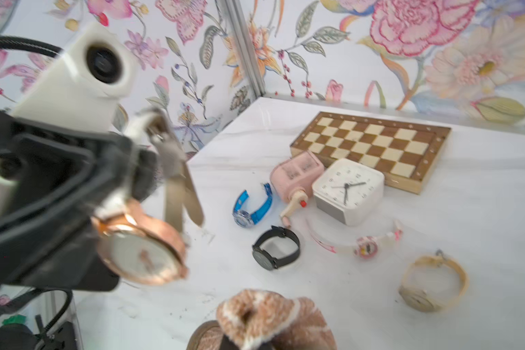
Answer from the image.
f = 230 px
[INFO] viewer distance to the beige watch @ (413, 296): 26.9 centimetres
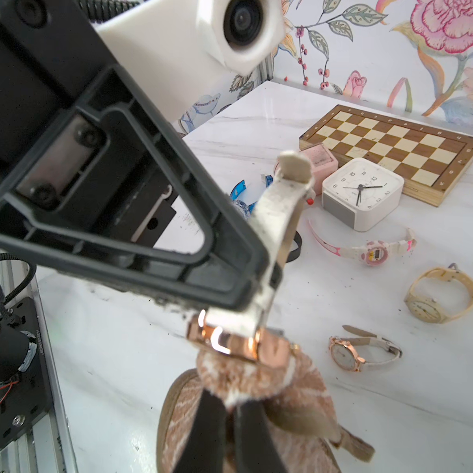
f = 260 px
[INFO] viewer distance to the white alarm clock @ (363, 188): 38.3 centimetres
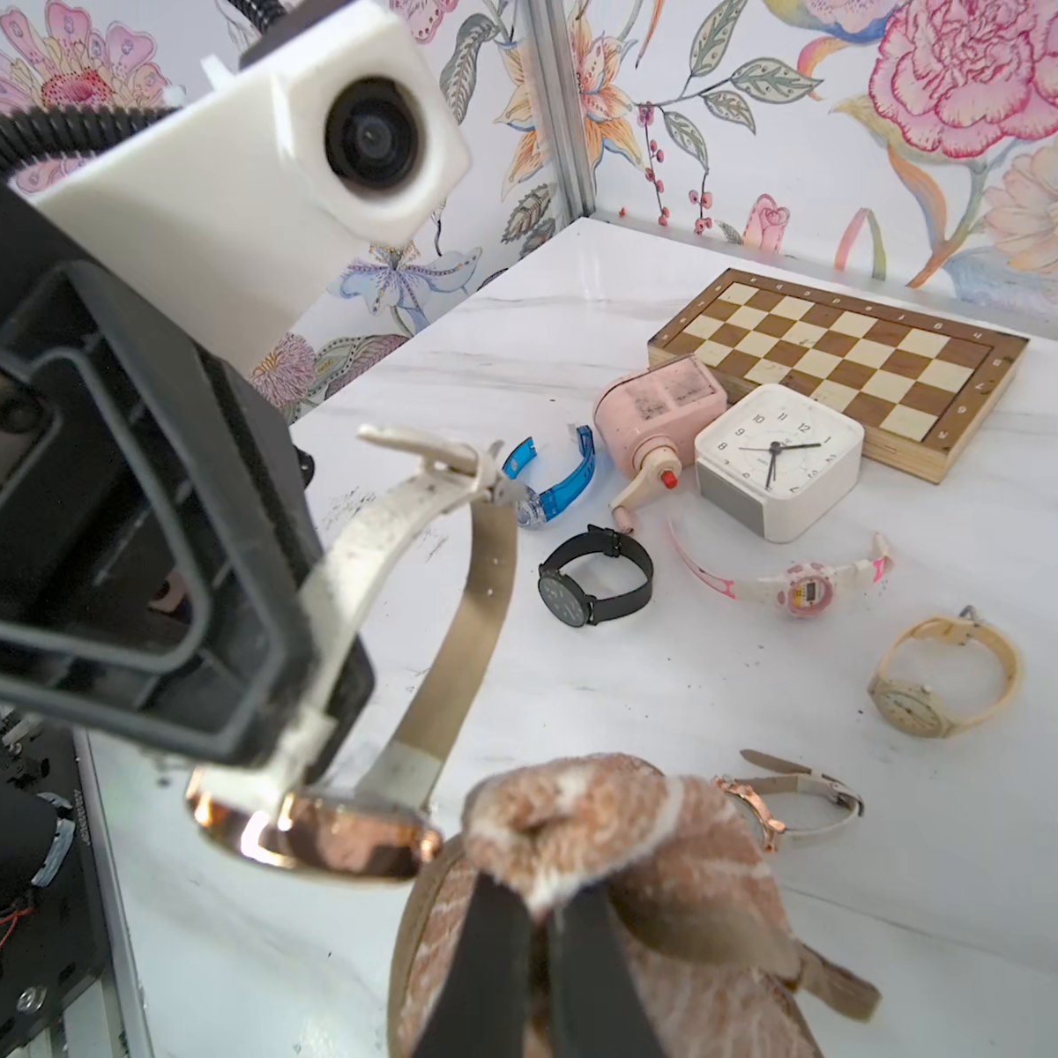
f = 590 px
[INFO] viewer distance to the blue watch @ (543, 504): 44.4 centimetres
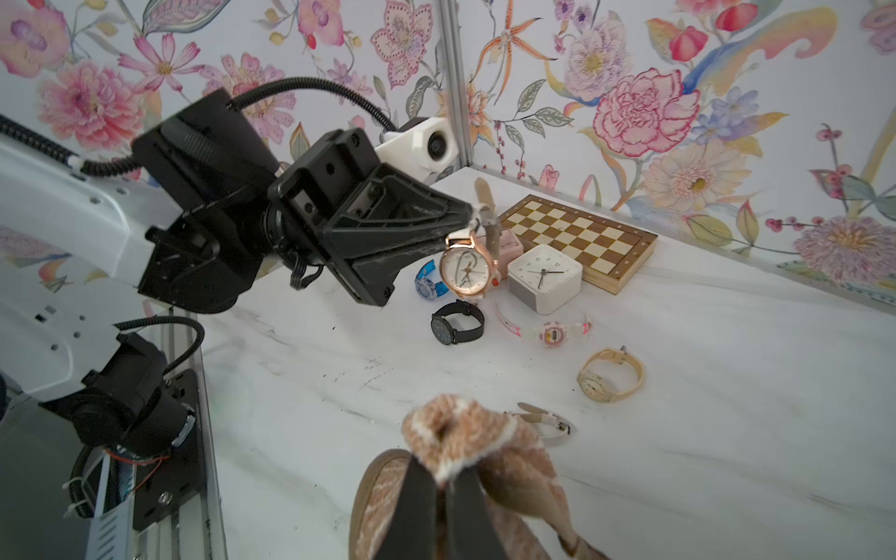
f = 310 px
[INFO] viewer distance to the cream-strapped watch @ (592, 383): 35.1 centimetres
